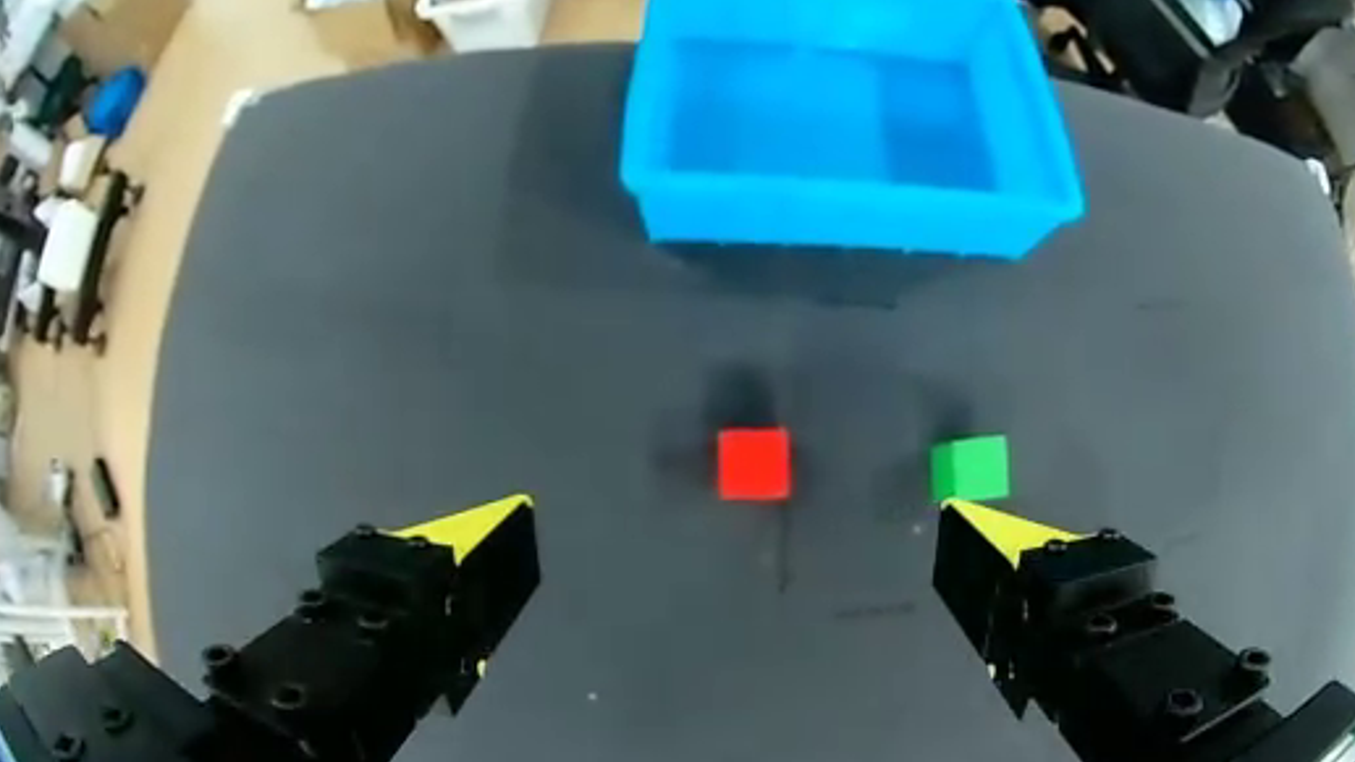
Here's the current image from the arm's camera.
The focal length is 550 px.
Sharing only one half of the picture, right or left, which half would mostly leave out the green cube seen at (971,467)? left
Would moving the green cube seen at (971,467) a bit to the right, as the camera sees it, bring it sideways closer to the small red cube seen at (756,472)? no
